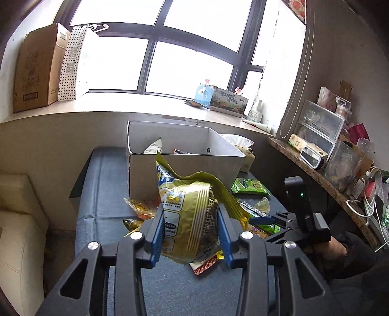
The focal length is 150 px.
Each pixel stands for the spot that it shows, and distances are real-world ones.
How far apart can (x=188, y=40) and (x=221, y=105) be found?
21.42 inches

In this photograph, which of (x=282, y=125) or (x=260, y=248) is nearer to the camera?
(x=260, y=248)

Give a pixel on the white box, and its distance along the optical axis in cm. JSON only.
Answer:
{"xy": [184, 170], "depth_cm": 31.8}

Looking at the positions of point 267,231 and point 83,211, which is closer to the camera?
point 83,211

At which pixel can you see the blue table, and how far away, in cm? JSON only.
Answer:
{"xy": [101, 194], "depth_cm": 29.6}

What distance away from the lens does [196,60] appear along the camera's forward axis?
898mm

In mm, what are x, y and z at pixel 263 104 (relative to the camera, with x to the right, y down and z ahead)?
(483, -433, 861)

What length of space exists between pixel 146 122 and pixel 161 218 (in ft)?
1.28

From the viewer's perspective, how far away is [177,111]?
61.3 centimetres

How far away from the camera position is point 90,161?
38.6cm

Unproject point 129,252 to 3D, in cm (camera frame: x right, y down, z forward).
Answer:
(-3.1, 4.2, 6.2)

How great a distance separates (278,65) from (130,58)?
3.223ft

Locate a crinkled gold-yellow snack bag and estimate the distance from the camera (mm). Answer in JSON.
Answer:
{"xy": [192, 194], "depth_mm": 102}

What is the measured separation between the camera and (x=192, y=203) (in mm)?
99

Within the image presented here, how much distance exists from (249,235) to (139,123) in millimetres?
424

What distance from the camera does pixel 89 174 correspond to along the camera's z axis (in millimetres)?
340

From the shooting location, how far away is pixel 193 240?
93 millimetres

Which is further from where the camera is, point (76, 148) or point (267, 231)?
point (76, 148)

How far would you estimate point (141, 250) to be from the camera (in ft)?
0.23

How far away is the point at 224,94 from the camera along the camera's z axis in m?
0.85
